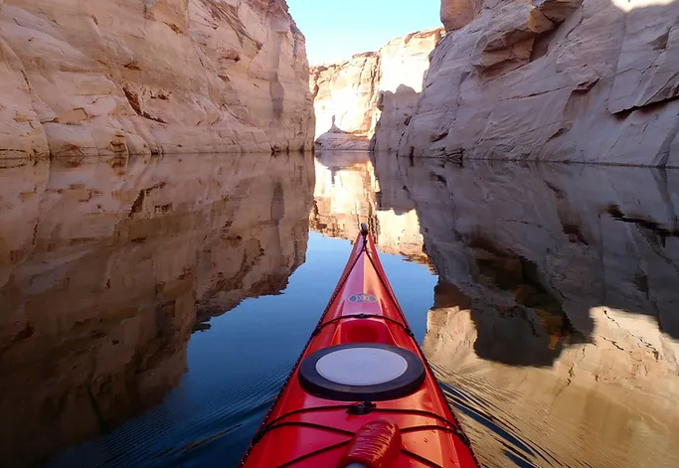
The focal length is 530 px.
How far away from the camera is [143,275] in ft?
16.3

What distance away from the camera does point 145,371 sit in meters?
3.14

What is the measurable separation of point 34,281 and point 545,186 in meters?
10.2

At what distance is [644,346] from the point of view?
140 inches

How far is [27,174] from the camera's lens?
11.7 m

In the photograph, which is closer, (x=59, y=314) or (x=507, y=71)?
(x=59, y=314)

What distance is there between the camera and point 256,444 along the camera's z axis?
1733 millimetres

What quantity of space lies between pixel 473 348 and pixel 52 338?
280 cm

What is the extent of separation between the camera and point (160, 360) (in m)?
3.32

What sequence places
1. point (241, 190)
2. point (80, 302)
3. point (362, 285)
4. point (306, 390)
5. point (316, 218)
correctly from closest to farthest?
point (306, 390)
point (362, 285)
point (80, 302)
point (316, 218)
point (241, 190)

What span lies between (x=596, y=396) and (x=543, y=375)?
351 millimetres

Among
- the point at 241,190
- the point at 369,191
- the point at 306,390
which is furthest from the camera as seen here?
the point at 369,191

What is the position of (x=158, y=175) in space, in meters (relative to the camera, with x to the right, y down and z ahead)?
(-4.62, -1.50, 13.59)

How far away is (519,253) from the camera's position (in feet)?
20.0

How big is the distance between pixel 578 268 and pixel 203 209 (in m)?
5.74

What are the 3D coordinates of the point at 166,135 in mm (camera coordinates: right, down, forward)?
(-7292, -4149, 22453)

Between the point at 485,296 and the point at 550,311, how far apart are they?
63 centimetres

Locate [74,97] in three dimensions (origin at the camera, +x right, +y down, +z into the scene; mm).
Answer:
(-8736, -4483, 17531)

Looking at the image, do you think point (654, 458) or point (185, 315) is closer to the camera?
point (654, 458)

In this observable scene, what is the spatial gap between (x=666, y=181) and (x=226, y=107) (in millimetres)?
22482

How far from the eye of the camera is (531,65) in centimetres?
2072

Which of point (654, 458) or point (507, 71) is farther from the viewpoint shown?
point (507, 71)

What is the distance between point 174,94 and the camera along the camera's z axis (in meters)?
23.1
